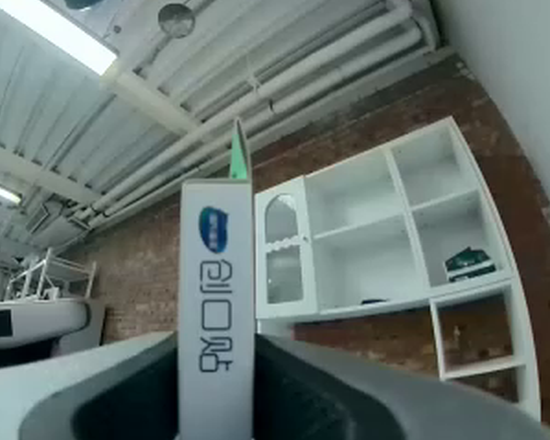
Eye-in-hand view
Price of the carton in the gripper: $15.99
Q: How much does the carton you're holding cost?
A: $15.99
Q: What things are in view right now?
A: Carton, gripper, white cabinet, brick wall, ceiling pipes, lights.
Q: What's the depth to the point at (x=214, y=310) (metres)? Round it. Reply in plain English.
A: Estimated at 0.1 m.
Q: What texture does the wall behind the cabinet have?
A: It has the rough, patterned look of reddish-brown bricks.
Q: Report the depth value at the spot at pixel (x=431, y=11). In metres, please. Round it. Reply in plain English.
A: About 1.3 m.
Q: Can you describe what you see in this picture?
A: My gripper is holding up a white carton with a blue logo, in front of a white shelving unit on a brick wall under a ceiling with exposed pipes.
